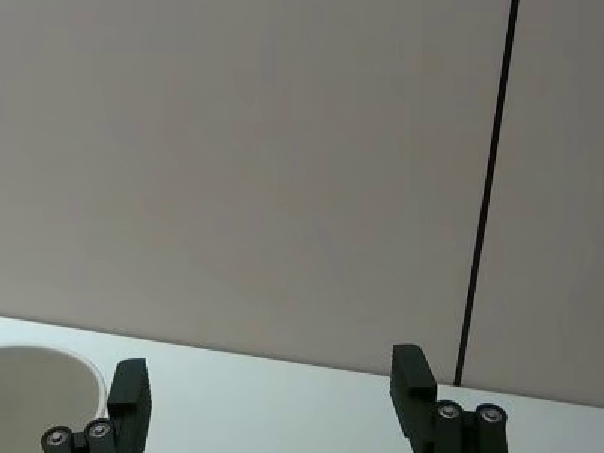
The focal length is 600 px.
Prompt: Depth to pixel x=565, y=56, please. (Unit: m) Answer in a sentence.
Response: Pixel x=565, y=56 sits 0.322 meters from the camera.

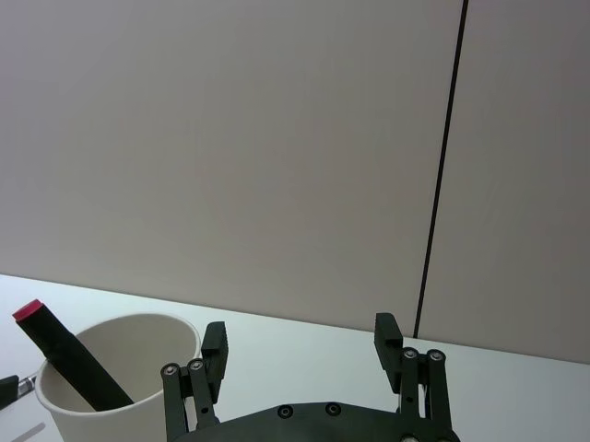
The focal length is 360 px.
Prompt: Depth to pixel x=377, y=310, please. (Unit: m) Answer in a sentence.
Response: Pixel x=377, y=310 sits 0.404 meters from the camera.

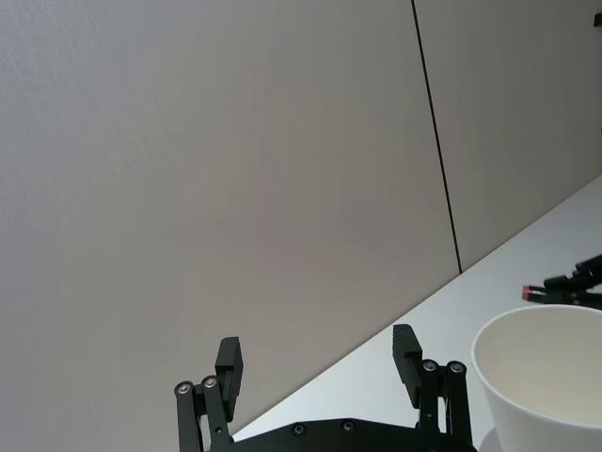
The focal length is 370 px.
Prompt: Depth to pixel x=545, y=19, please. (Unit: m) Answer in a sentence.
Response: Pixel x=545, y=19 sits 0.503 meters from the camera.

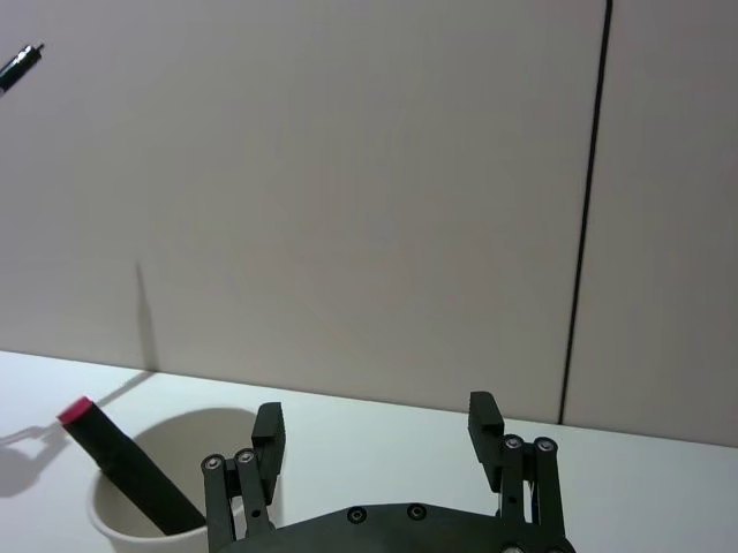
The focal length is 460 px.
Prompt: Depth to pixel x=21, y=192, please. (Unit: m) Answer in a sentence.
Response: Pixel x=21, y=192 sits 0.494 meters from the camera.

